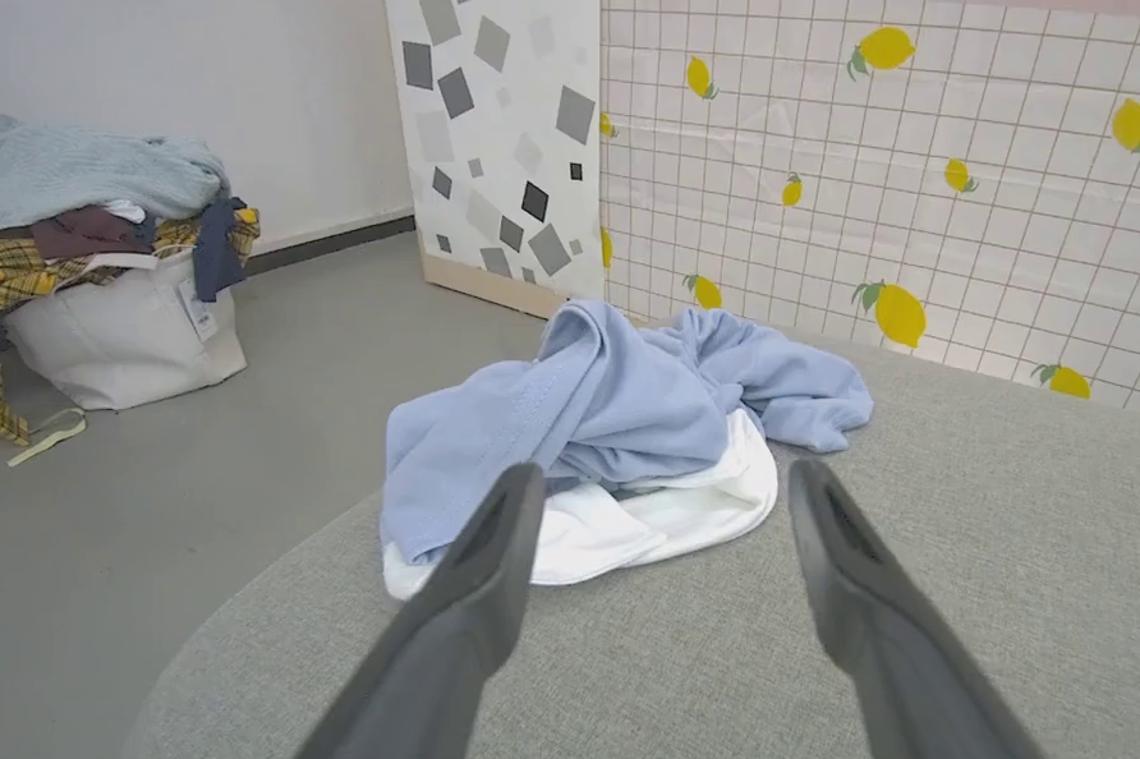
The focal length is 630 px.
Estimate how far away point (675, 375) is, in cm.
30.5
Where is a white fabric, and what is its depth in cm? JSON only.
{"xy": [107, 336], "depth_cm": 100.3}
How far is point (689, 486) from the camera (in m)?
0.317
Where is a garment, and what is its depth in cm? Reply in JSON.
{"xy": [607, 410], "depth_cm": 28.5}
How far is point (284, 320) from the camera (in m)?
1.447
